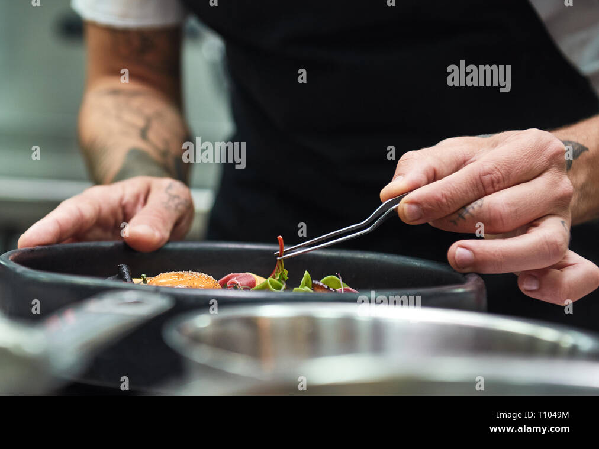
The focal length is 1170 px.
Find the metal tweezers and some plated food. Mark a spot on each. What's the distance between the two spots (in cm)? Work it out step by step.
Metal tweezers: at (347, 230), depth: about 72.4 cm
Plated food: at (239, 280), depth: about 70.1 cm
Difference across the image: about 7.4 cm
Depth difference = 72.4 - 70.1 = 2.3 cm
Straight-line distance = sqrt(difference across the image^2 + depth difference^2) = sqrt(7.4^2 + 2.3^2) = 7.7 cm
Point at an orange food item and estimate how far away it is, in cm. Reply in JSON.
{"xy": [184, 280], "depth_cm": 68.0}
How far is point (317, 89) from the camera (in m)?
0.957
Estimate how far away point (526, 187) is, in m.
0.712
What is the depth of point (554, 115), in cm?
92.3
